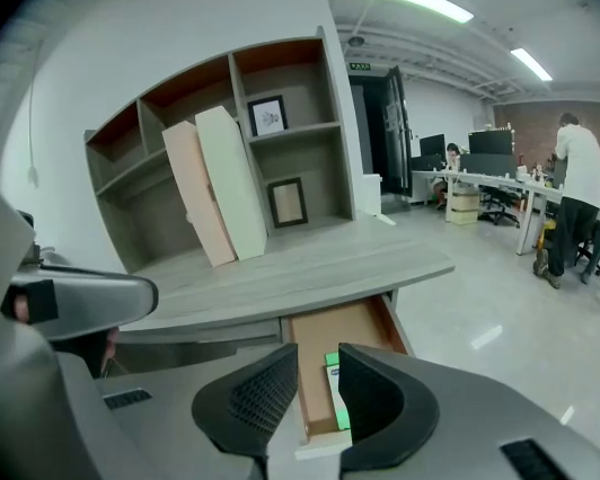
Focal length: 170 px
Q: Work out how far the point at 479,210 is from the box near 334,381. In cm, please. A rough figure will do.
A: 320 cm.
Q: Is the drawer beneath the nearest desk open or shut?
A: The drawer is open.
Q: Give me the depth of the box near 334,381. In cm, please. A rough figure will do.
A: 22 cm.
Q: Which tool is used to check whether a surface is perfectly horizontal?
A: A spirit level
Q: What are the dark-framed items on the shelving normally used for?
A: They are normally used for displaying pictures or photographs.
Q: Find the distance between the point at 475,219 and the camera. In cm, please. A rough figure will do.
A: 182 cm.
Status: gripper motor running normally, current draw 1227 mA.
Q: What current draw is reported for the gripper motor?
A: 1227 mA
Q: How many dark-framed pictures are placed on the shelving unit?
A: There are two dark-framed pictures on the shelving unit.
